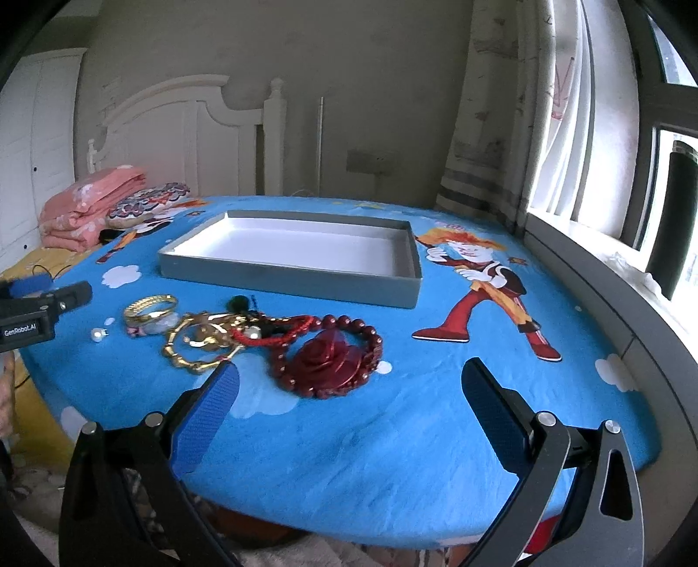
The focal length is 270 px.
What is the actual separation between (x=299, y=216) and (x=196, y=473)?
0.357m

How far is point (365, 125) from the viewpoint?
0.914 meters

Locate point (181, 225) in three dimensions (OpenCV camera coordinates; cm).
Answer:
(-32.2, -11.9, 43.1)

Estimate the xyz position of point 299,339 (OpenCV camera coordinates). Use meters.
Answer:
(-0.040, 0.040, 0.205)

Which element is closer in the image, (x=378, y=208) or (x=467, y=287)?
(x=467, y=287)

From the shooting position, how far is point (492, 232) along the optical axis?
506 millimetres

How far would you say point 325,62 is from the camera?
784mm

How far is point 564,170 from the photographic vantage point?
1.427ft

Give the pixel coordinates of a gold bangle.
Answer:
[150, 305]

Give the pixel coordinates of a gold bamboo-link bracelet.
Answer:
(196, 357)

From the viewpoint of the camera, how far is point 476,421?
0.145 metres

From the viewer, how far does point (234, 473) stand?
0.109 m

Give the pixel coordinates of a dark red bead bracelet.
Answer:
[371, 344]

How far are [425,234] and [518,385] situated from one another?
313 mm

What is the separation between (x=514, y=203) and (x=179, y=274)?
62.1 cm

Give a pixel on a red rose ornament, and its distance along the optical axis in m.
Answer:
(327,362), 0.157 m

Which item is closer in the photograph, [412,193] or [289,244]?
[289,244]

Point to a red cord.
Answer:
[279,333]

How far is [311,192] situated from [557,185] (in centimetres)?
90.3

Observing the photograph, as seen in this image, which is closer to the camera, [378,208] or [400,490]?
[400,490]

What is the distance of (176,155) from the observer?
99.7 cm

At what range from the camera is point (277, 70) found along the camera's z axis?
2.645ft

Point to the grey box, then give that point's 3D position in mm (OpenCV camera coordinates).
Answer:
(392,286), at (37, -2, 238)
